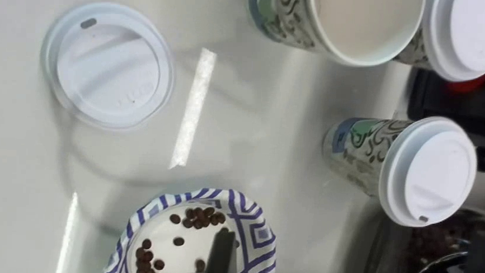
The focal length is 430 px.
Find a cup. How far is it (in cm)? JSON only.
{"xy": [347, 18], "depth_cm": 29.4}
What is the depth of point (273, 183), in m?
0.423
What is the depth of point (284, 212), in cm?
43.9
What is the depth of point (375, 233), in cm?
50.7
